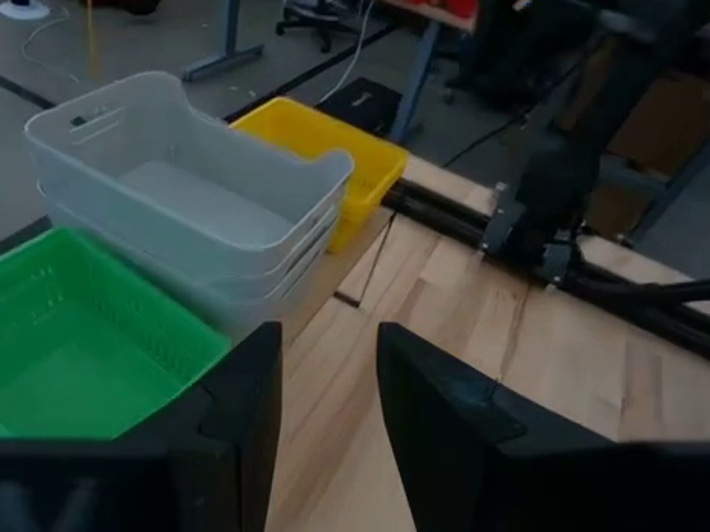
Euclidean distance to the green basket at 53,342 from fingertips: 28.5 centimeters.
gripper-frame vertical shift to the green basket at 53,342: Down 11.0 centimeters.
